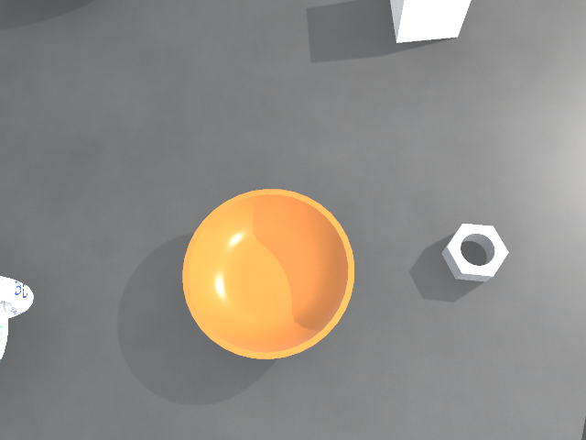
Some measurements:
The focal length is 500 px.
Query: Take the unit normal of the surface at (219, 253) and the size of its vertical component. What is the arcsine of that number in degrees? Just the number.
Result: 45
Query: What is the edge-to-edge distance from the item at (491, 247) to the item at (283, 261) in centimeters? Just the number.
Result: 5
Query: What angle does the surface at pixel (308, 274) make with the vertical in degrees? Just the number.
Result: 89
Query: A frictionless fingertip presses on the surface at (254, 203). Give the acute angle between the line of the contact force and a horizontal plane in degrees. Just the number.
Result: 28
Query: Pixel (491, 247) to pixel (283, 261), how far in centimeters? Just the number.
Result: 11
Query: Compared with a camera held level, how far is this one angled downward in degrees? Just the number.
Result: 71
